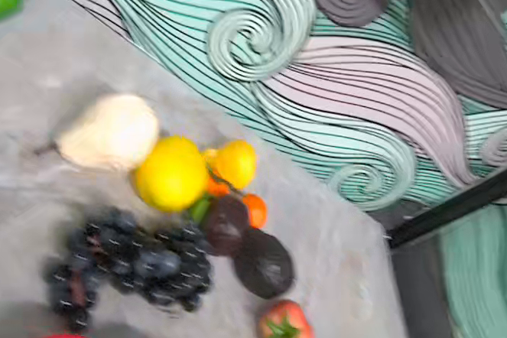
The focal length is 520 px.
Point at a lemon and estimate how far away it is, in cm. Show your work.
Position in the image: (173, 170)
Endpoints: (151, 205), (196, 147)
Span in pixels = √((196 - 151)² + (205 - 147)²) = 73 px
True span ≈ 7.0 cm
Distance from the camera = focal length · true span / span in pixels = 520 · 7.0 / 73 = 49.9 cm
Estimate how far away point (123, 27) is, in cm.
63.8
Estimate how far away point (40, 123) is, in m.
0.464
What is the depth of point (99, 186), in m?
0.482
